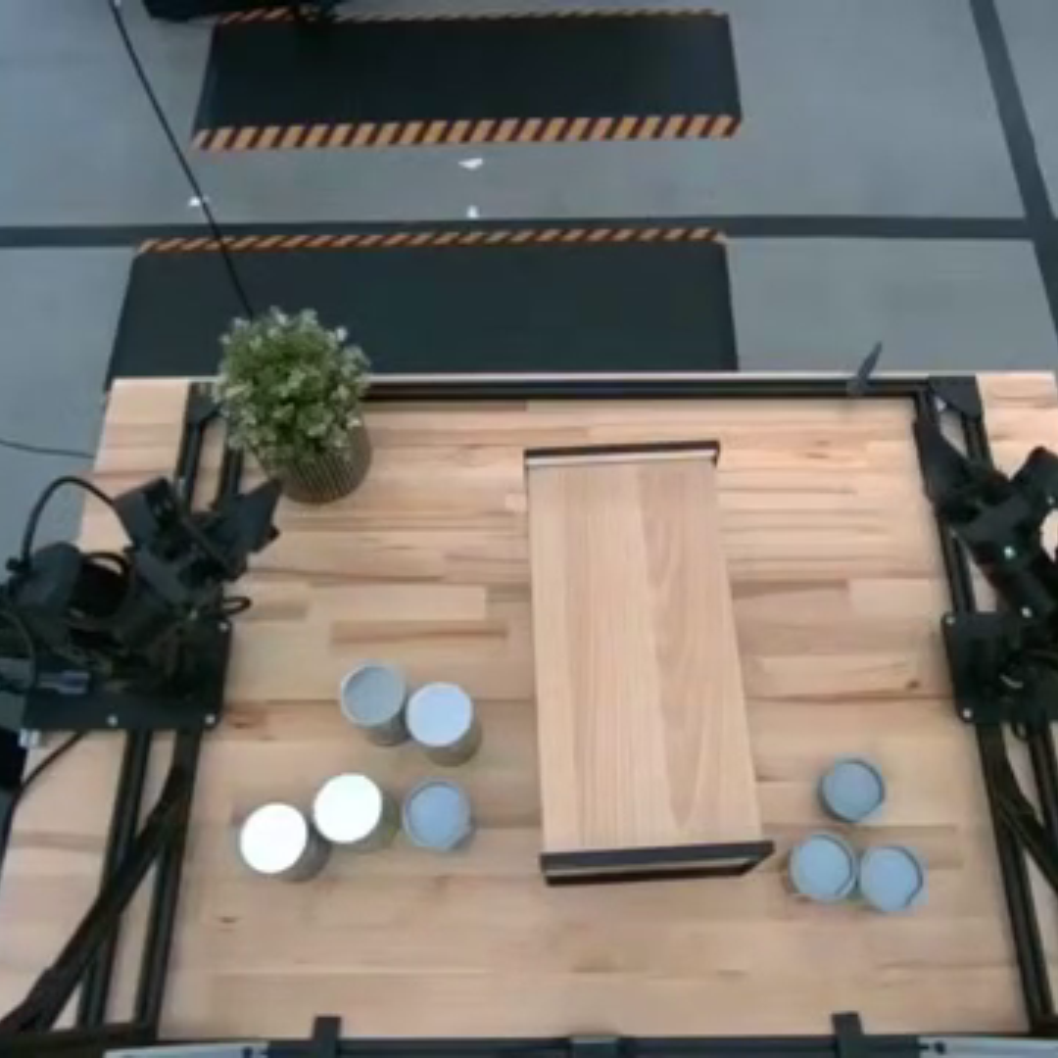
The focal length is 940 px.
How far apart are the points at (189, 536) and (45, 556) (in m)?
0.12
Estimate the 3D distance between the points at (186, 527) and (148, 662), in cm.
20.9
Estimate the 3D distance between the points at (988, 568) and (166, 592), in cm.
69.4
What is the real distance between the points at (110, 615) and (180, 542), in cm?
11.0
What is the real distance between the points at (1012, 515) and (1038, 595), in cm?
11.7
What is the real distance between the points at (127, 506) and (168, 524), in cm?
3.7
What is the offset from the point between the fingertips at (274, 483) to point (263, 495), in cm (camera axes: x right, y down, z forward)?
-0.7, 1.0, -0.8
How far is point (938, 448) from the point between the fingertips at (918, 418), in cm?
3.2
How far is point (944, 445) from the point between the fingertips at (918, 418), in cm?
3.3
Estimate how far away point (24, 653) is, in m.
0.92
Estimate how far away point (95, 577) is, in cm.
78.7
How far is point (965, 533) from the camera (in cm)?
75.9
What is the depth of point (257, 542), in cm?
82.5
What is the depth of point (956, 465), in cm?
82.1
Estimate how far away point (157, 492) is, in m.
0.82
